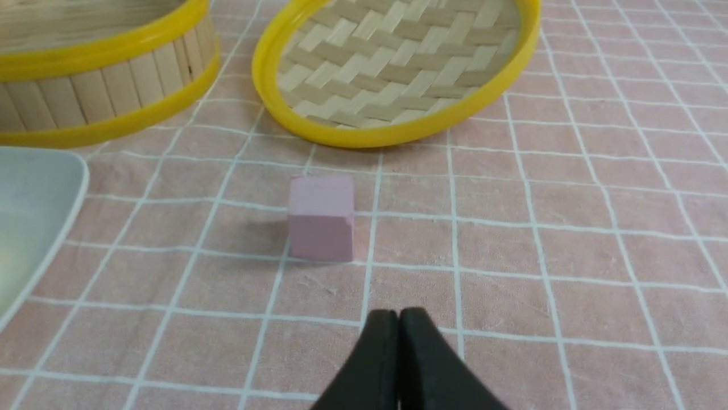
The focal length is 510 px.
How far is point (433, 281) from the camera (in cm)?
28.6
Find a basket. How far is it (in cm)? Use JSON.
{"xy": [377, 70], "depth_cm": 43.2}
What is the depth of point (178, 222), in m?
0.317
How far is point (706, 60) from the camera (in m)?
0.488
